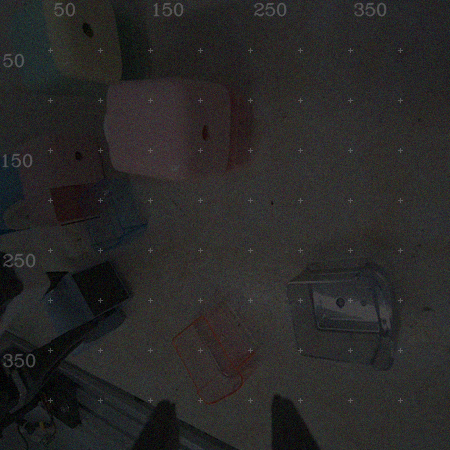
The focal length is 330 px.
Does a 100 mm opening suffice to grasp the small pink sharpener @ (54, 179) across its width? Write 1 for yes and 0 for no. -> 1
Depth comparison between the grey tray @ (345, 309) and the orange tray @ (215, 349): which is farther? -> The orange tray.
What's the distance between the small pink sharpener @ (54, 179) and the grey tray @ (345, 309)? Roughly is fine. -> 261 mm.
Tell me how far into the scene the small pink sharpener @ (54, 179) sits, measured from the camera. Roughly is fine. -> 291 mm.
